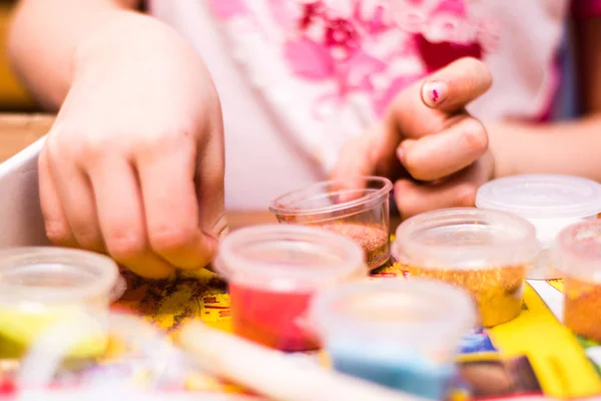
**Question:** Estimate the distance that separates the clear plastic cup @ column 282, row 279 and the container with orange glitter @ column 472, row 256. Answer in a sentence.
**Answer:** That's roughly 5.8 centimetres.

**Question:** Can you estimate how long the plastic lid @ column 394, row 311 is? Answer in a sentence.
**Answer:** My estimate is 4.2 centimetres.

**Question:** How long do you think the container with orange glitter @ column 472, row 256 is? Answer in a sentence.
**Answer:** It's 4.0 centimetres long.

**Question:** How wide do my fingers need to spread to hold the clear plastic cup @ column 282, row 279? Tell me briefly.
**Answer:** Approximately 3.8 centimetres.

